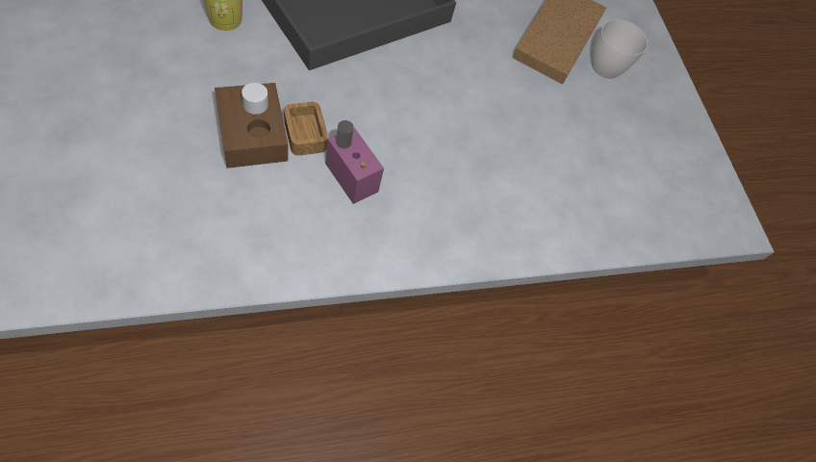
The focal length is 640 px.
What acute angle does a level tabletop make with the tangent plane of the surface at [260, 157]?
approximately 90°
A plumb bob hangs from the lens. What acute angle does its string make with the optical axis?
approximately 30°
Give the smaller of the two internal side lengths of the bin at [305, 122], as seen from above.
approximately 0.040 metres
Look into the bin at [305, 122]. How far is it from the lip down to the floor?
approximately 0.021 metres
